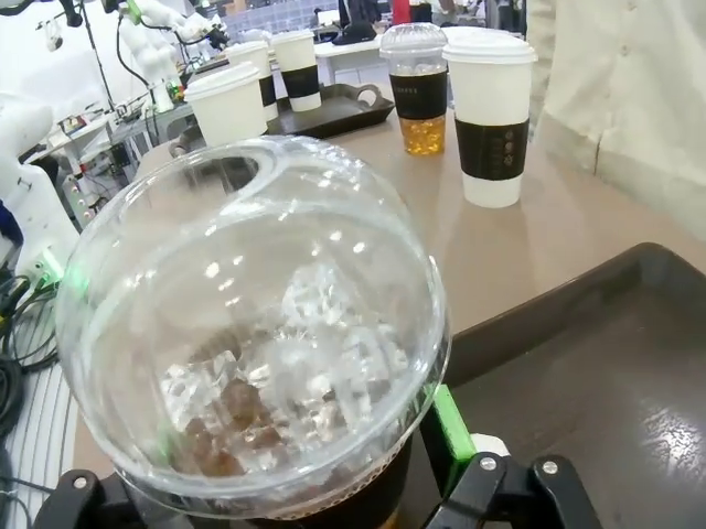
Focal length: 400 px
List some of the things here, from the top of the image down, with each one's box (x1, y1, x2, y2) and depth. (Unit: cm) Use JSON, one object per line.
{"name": "black cap", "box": [332, 21, 376, 45], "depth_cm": 185.2}
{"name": "white paper cup", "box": [271, 30, 321, 111], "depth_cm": 68.9}
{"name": "white paper cup", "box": [443, 30, 536, 208], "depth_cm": 29.7}
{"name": "white paper cup", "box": [184, 63, 267, 147], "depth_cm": 37.6}
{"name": "brown serving tray", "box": [170, 84, 394, 158], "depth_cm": 73.8}
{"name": "brown serving tray", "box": [447, 244, 706, 529], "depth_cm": 21.6}

